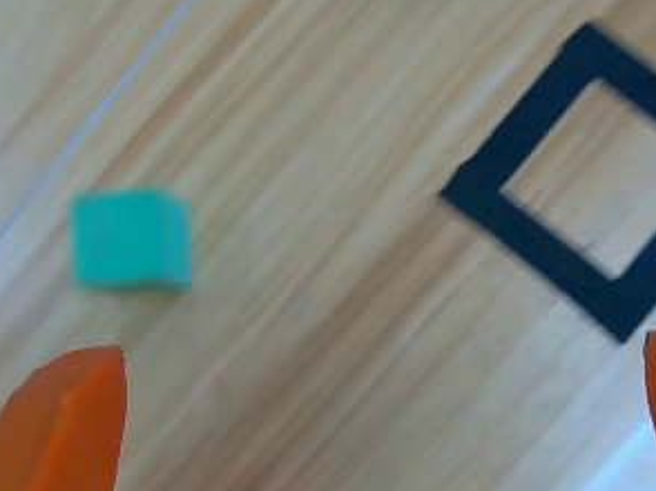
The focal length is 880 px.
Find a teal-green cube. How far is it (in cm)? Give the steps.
Pixel: (128, 235)
Edge pixels: (72, 239), (190, 239)
Apparent size = 190 - 72 = 118 px
Real size ≈ 5.2 cm
Depth = focal length × real size / apparent size = 880 × 5.2 / 118 = 38.8 cm
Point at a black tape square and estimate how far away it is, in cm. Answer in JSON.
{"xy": [619, 302], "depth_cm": 37.5}
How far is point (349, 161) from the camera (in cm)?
40.1
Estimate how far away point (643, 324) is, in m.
0.372
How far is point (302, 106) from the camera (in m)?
0.407
